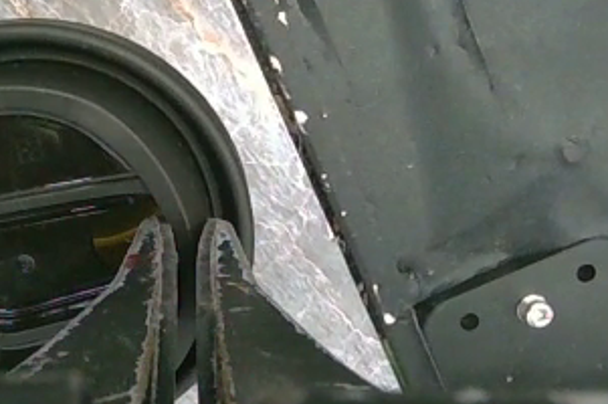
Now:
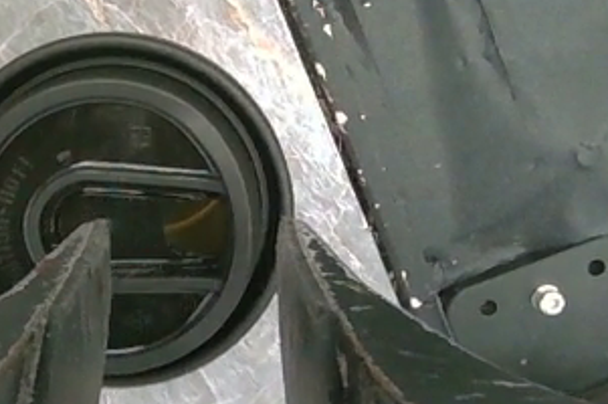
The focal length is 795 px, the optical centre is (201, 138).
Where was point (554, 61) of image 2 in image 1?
[535, 46]
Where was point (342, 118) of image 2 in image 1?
[301, 117]
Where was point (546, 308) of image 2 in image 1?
[533, 319]
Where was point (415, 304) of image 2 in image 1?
[388, 320]
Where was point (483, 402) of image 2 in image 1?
on the gripper
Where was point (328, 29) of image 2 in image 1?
[283, 17]
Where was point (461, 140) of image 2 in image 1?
[435, 137]
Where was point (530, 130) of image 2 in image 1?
[510, 124]
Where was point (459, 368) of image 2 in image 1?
on the gripper
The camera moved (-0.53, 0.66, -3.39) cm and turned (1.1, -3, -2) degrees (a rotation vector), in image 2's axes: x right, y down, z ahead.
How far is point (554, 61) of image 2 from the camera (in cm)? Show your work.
In image 1: (535, 46)
Lens distortion: small
Without the rotation = (535, 46) rotated by (-1.1, 3, 2) degrees = (587, 72)
Disparity in x = 587 − 554 = 33 px
Pixels from centre = 587 − 201 = 386 px
Depth = (focal length × move right − pixels from centre × move ahead) ÷ disparity = (795 × (-0.53) − 386 × (-3.39)) ÷ 33 = (-421.35 − (-1308.54)) ÷ 33 = 887.19 ÷ 33 = 26.9 cm
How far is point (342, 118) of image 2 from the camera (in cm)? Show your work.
In image 1: (301, 117)
Lens distortion: small
Without the rotation = (301, 117) rotated by (-1.1, 3, 2) degrees = (344, 136)
Disparity in y = 136 − 118 = 18 px
Pixels from centre = 136 − 138 = -2 px
Depth = (focal length × move down − pixels from centre × move ahead) ÷ disparity = (795 × 0.66 − (-2) × (-3.39)) ÷ 18 = (524.7 − 6.78) ÷ 18 = 517.92 ÷ 18 = 28.8 cm
